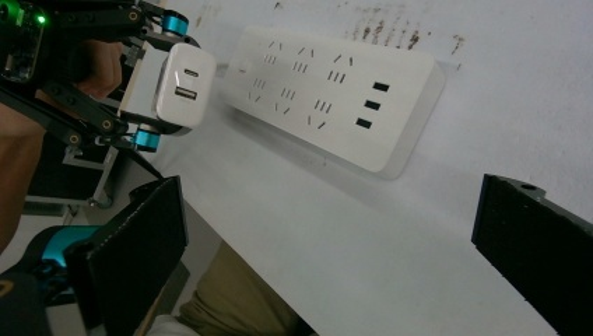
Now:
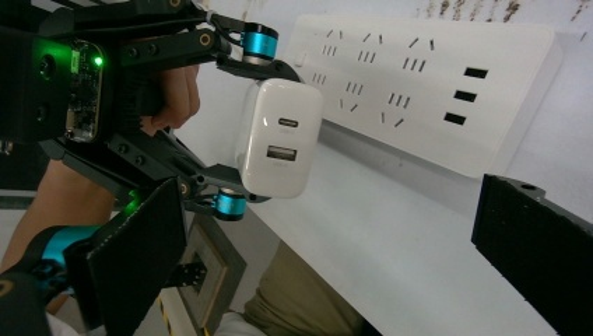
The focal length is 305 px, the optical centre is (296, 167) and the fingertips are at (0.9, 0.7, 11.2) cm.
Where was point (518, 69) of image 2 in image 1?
[409, 86]
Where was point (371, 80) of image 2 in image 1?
[302, 88]
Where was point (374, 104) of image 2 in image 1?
[303, 108]
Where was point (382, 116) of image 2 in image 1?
[308, 119]
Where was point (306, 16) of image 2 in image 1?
[253, 27]
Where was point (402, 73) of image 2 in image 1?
[326, 83]
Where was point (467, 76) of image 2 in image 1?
[375, 89]
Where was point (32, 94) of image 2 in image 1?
out of view
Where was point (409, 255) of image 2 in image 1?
[327, 243]
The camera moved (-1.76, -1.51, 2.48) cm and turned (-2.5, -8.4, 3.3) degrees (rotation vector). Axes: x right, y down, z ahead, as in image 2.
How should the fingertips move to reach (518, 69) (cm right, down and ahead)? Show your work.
Same point in image 1: (409, 86)
Lens distortion: small
Corrected for the turn = (409, 86) rotated by (2.5, 8.4, -3.3) degrees = (459, 57)
Shift in x = 459 - 518 = -59 px
Pixels from centre = 459 - 296 = 163 px
Depth = (focal length × move right - pixels from centre × move ahead) / shift = (305 × (-1.76) - 163 × 2.48) / (-59) = (-536.8 - 404.24) / (-59) = -941.04 / (-59) = 15.9 cm
Right of the camera ≈ 11.7 cm
Down from the camera ≈ -5.2 cm
From the fingertips = (right, down, depth) - fingertips = (11.7, -5.2, 15.9) - (0.9, 0.7, 11.2) = (10.8, -5.9, 4.7) cm
Between the fingers? no
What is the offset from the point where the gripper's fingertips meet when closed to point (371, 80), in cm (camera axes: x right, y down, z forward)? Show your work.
Same point in image 1: (302, 88)
Lens distortion: small
Corrected for the turn = (302, 88) rotated by (2.5, 8.4, -3.3) degrees = (342, 71)
Shift in x = 342 - 371 = -29 px
Pixels from centre = 342 - 296 = 46 px
Depth = (focal length × move right - pixels from centre × move ahead) / shift = (305 × (-1.76) - 46 × 2.48) / (-29) = (-536.8 - 114.08) / (-29) = -650.88 / (-29) = 22.4 cm
Right of the camera = (x - centre x) × depth / focal length = (371 - 296) × 22.4 / 305 = 5.5 cm
Down from the camera = (y - centre y) × depth / focal length = (80 - 167) × 22.4 / 305 = -6.4 cm
From the fingertips = (right, down, depth) - fingertips = (5.5, -6.4, 22.4) - (0.9, 0.7, 11.2) = (4.6, -7.1, 11.2) cm
Between the fingers? no
